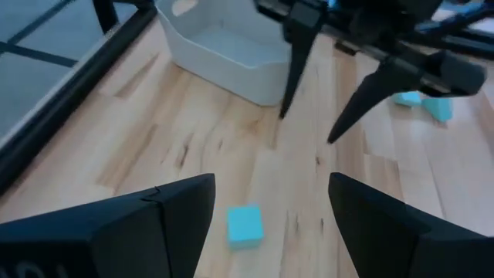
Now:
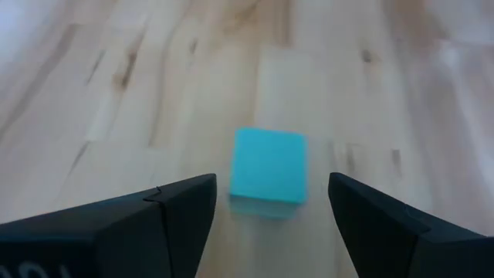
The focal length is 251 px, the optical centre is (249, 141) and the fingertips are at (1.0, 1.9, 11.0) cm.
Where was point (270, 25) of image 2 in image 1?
[265, 135]
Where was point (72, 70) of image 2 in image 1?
[154, 153]
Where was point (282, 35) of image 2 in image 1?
[272, 142]
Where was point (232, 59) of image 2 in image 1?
[240, 156]
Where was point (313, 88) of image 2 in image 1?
[284, 178]
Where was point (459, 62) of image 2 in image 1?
[372, 169]
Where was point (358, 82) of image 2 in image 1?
[310, 177]
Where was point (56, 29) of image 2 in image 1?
[146, 127]
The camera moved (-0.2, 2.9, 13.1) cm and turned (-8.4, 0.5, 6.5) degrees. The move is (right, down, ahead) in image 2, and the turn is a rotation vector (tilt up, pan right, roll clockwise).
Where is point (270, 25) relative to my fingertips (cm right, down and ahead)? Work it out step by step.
Match in image 1: (265, 135)
Lens distortion: small
Without the rotation = (265, 135) rotated by (8.4, -0.5, -6.5) degrees = (260, 96)
Disparity in y = 96 − 25 = 71 px
Pixels from centre = 96 − 141 = -45 px
Depth = (focal length × move down − pixels from centre × move ahead) ÷ disparity = (251 × 2.9 − (-45) × 13.1) ÷ 71 = (727.9 − (-589.5)) ÷ 71 = 1317.4 ÷ 71 = 18.6 cm
Right of the camera = (x − centre x) × depth ÷ focal length = (270 − 249) × 18.6 ÷ 251 = 1.6 cm
Down from the camera = (y − centre y) × depth ÷ focal length = (25 − 141) × 18.6 ÷ 251 = -8.6 cm
Offset = (right, down, depth) − fingertips = (1.6, -8.6, 18.6) − (1.0, 1.9, 11.0) = (0.6, -10.5, 7.6) cm
Between the fingers? no
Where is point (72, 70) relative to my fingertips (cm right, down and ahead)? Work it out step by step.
Match in image 1: (154, 153)
Lens distortion: small
Without the rotation = (154, 153) rotated by (8.4, -0.5, -6.5) degrees = (151, 127)
Disparity in x = 151 − 72 = 79 px
Pixels from centre = 151 − 249 = -98 px
Depth = (focal length × move right − pixels from centre × move ahead) ÷ disparity = (251 × (-0.2) − (-98) × 13.1) ÷ 79 = (-50.2 − (-1283.8)) ÷ 79 = 1233.6 ÷ 79 = 15.6 cm
Right of the camera = (x − centre x) × depth ÷ focal length = (72 − 249) × 15.6 ÷ 251 = -11.0 cm
Down from the camera = (y − centre y) × depth ÷ focal length = (70 − 141) × 15.6 ÷ 251 = -4.4 cm
Offset = (right, down, depth) − fingertips = (-11.0, -4.4, 15.6) − (1.0, 1.9, 11.0) = (-12.0, -6.3, 4.6) cm
Between the fingers? no
